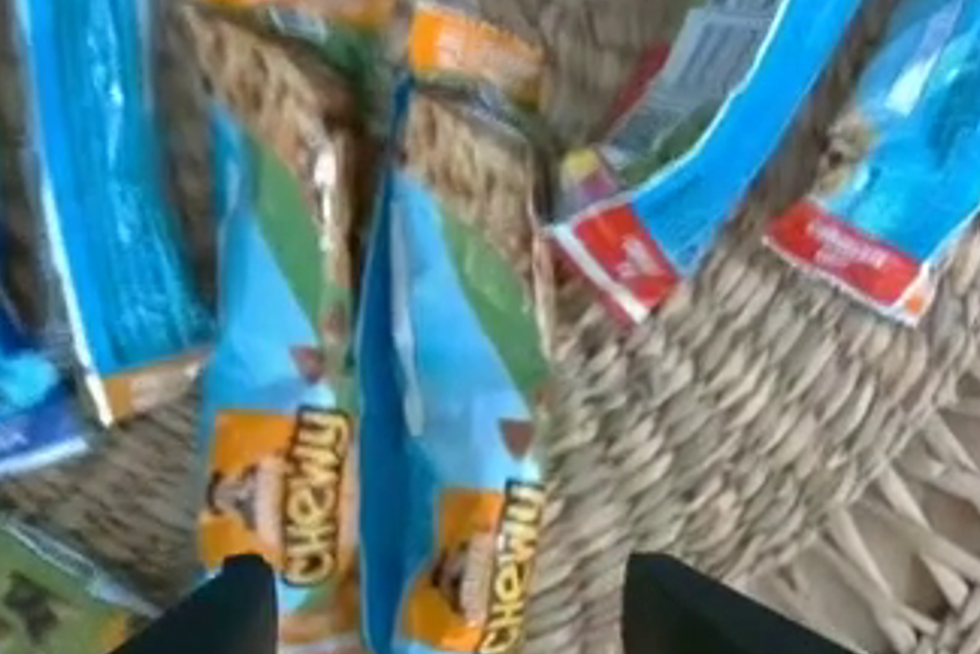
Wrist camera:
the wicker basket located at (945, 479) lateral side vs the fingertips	right
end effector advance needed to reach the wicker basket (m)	0.090
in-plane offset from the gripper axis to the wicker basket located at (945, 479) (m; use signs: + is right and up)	0.106, -0.023
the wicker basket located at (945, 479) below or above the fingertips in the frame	above
